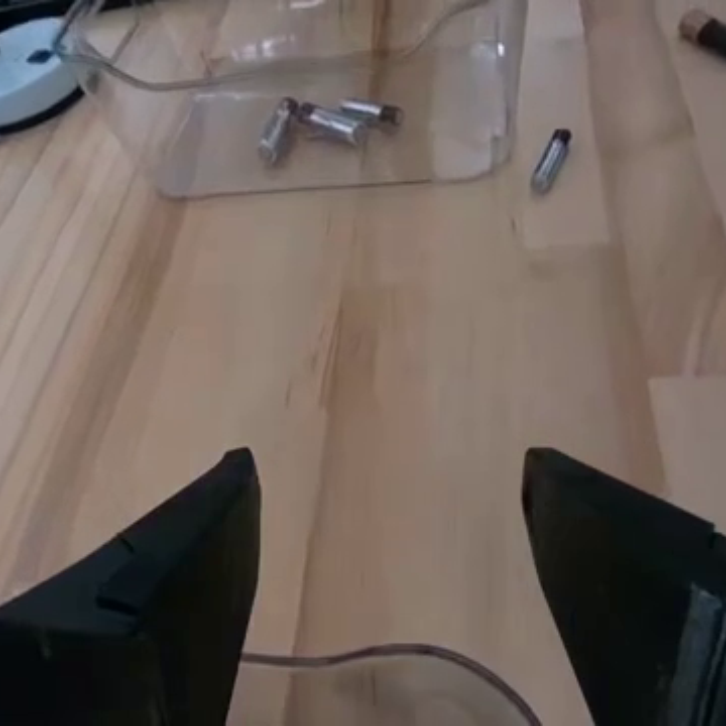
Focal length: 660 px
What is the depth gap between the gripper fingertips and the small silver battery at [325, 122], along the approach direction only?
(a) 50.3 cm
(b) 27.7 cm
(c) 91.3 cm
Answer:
(b)
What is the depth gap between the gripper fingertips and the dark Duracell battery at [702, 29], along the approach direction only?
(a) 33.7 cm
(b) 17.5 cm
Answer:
(a)
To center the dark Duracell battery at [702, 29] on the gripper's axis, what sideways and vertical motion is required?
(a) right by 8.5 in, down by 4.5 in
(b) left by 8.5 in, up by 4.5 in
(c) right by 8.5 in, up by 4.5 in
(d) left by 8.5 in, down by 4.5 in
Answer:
(c)
